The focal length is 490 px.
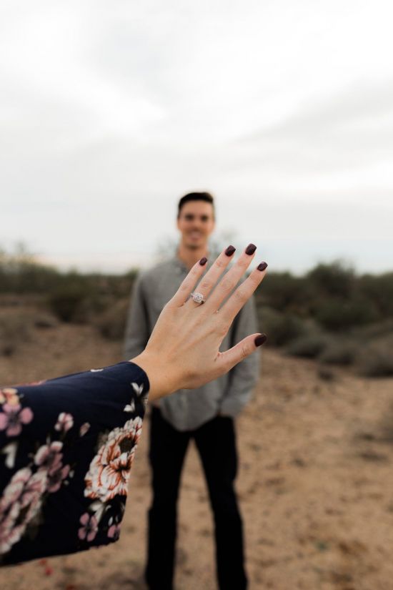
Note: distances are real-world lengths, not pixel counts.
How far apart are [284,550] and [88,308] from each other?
32.7 feet

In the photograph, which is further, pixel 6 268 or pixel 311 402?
pixel 6 268

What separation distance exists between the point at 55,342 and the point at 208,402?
818 centimetres

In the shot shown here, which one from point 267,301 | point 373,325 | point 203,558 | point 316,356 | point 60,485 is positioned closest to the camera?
point 60,485

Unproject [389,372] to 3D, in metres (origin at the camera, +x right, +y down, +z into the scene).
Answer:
(3.24, 1.31, 8.23)

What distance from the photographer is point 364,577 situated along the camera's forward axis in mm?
3059

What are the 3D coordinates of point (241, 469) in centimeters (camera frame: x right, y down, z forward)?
(44, 172, 483)

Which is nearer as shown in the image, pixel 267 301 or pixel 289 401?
pixel 289 401

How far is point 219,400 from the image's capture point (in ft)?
8.05

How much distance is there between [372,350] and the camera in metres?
8.66

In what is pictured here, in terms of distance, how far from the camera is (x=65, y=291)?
1278 centimetres

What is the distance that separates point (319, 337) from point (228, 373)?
797cm

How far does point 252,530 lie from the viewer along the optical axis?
368 centimetres

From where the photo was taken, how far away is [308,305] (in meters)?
15.6

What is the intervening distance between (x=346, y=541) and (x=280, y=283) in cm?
1352

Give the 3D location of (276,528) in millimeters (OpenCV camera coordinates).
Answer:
(600, 1761, 3688)

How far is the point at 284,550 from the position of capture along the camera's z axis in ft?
11.1

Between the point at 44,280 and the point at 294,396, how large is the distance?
485 inches

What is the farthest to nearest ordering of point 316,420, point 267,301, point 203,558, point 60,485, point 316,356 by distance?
point 267,301
point 316,356
point 316,420
point 203,558
point 60,485

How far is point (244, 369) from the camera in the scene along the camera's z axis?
2590 millimetres

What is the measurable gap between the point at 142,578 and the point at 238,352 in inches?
105

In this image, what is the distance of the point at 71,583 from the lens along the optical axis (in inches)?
119

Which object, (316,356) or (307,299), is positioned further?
(307,299)
